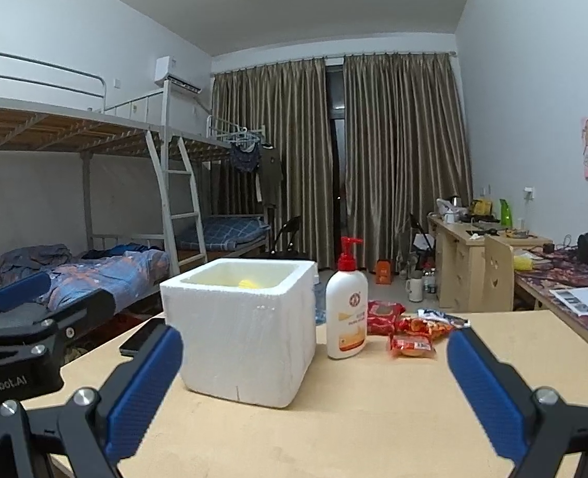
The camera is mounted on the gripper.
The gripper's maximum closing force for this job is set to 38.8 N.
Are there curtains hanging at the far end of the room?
Yes, there are curtains hanging at the far end of the room.
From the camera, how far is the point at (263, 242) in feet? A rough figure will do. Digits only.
13
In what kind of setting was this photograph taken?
The photograph was taken in a dormitory-style room with bunk beds and desks.
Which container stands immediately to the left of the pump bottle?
The white foam box
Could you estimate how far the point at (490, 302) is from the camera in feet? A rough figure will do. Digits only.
3
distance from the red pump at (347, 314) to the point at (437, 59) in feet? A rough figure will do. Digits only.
13
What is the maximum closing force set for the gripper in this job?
The maximum closing force is set to 38.8 N.
